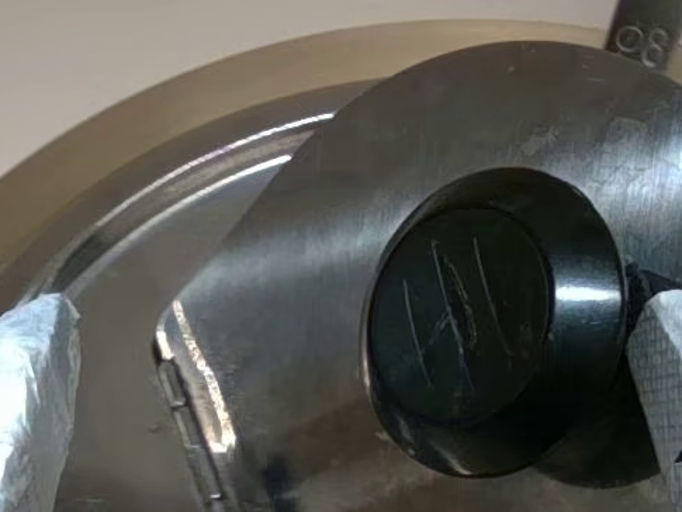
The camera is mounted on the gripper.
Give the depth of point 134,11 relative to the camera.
roughly 28.4 centimeters
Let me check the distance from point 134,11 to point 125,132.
roughly 6.0 centimeters
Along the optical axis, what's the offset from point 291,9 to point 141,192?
roughly -5.3 centimeters
